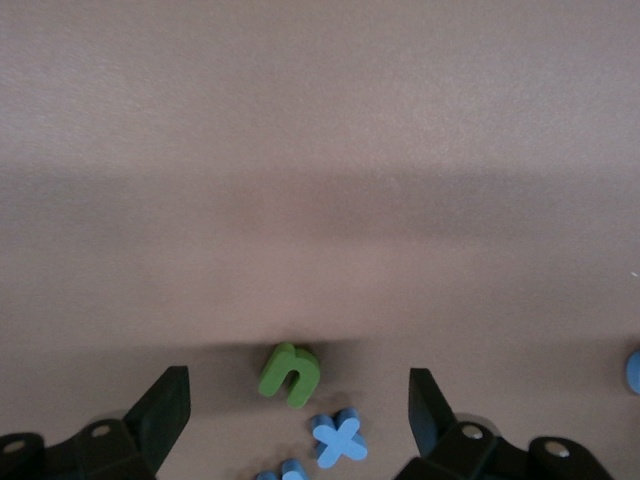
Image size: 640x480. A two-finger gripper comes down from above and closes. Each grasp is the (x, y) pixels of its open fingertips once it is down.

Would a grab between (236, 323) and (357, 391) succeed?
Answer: Yes

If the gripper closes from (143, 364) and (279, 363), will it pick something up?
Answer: No

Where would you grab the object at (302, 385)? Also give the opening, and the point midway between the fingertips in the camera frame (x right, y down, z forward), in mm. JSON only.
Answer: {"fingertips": [[246, 346], [332, 394]], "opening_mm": 46, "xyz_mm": [-14, 57, 174]}

